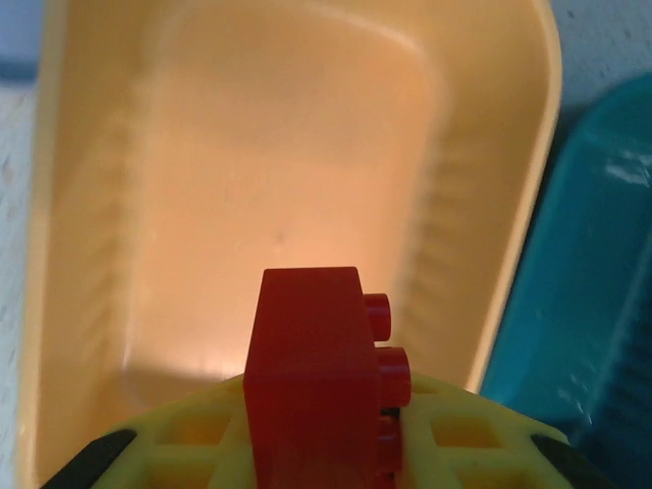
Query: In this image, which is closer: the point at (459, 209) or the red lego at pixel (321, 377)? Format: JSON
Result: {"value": "red lego at pixel (321, 377)"}
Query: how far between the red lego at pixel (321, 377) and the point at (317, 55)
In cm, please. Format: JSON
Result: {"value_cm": 16.1}
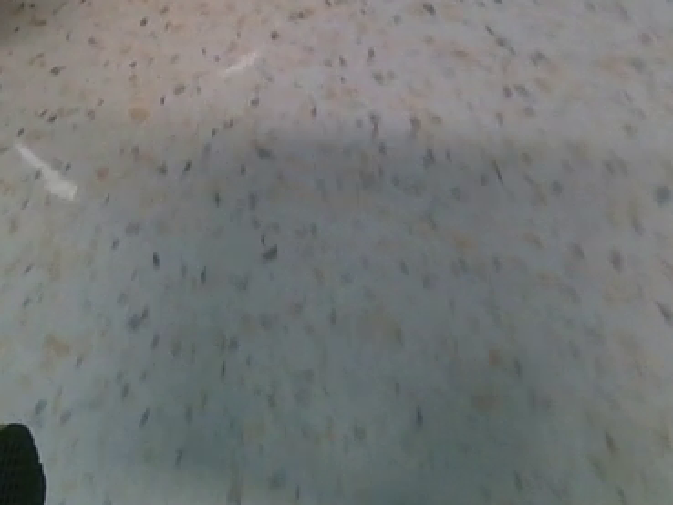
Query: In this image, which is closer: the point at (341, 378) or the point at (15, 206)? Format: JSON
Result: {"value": "point at (341, 378)"}
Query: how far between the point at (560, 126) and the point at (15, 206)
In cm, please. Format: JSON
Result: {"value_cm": 13.9}
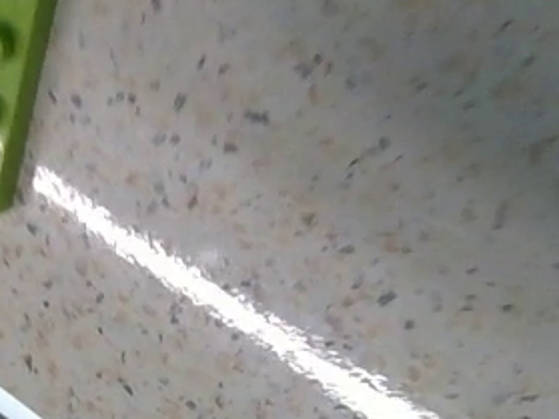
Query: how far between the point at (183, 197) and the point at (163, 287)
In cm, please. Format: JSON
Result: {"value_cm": 2.3}
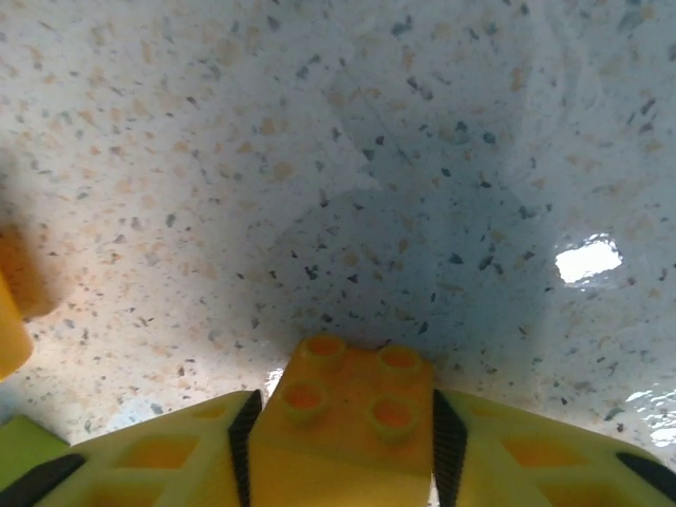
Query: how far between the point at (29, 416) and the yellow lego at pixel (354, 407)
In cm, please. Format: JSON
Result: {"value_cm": 11.9}
